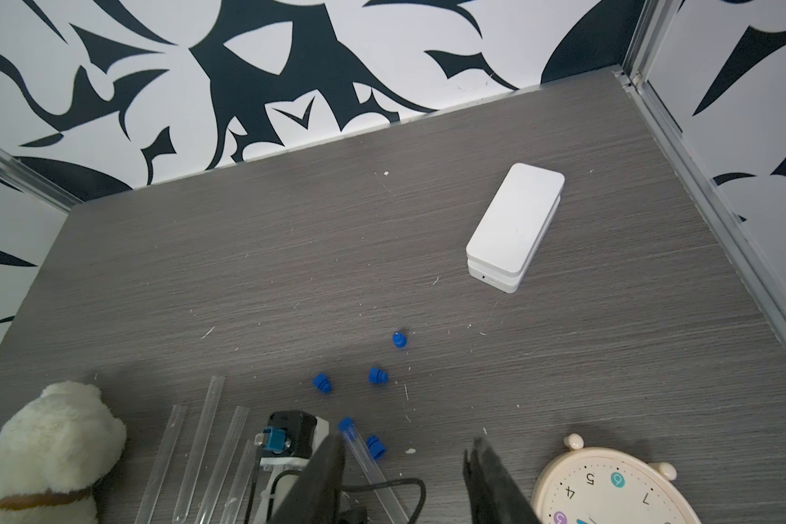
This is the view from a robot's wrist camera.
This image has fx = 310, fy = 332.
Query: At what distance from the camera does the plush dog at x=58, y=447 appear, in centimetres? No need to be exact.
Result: 32 cm
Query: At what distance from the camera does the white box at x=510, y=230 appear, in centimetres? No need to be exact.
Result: 36 cm
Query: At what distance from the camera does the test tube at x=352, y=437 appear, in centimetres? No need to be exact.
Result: 35 cm
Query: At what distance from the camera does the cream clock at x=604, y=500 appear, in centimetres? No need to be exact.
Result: 25 cm
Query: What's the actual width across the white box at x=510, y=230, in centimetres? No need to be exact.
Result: 7 cm
